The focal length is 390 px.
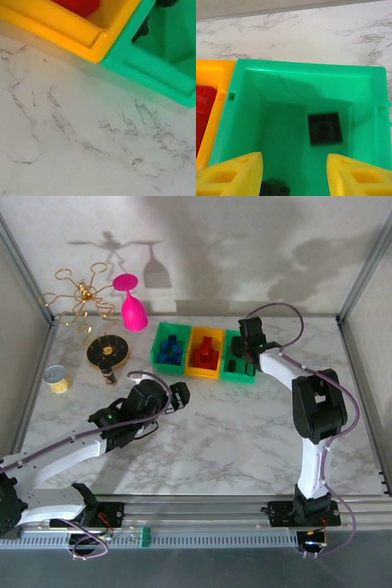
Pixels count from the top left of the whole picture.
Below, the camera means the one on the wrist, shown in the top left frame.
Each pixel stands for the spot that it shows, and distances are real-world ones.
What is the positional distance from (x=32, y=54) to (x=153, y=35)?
0.542 ft

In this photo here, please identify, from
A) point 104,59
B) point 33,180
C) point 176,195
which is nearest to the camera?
point 33,180

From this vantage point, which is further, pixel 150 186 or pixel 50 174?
pixel 150 186

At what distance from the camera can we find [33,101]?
0.318 m

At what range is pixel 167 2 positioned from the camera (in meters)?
0.461

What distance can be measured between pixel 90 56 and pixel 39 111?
0.063 metres

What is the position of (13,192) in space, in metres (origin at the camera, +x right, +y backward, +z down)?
(-0.063, -0.282, 0.070)

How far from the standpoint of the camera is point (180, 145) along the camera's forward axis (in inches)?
16.50

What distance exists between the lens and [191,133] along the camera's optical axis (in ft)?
1.433

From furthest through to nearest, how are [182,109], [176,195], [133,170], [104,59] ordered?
[182,109]
[176,195]
[133,170]
[104,59]

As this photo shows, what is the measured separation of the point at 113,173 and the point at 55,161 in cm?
6.1

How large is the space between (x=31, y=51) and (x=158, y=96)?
0.154 m

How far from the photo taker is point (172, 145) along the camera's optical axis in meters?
0.411

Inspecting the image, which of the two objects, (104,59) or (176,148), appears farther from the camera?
(176,148)

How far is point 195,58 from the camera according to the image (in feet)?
1.364

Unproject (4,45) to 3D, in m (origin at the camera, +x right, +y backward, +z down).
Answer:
(-0.078, -0.317, -0.044)

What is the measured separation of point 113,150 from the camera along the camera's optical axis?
1.173 ft

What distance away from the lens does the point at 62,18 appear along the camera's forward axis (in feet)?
1.013

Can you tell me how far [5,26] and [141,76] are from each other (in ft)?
0.423

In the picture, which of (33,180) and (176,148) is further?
(176,148)

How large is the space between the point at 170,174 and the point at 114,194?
0.078 metres

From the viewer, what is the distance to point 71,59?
1.182ft

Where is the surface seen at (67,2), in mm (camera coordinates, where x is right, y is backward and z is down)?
(-26, -330, -81)
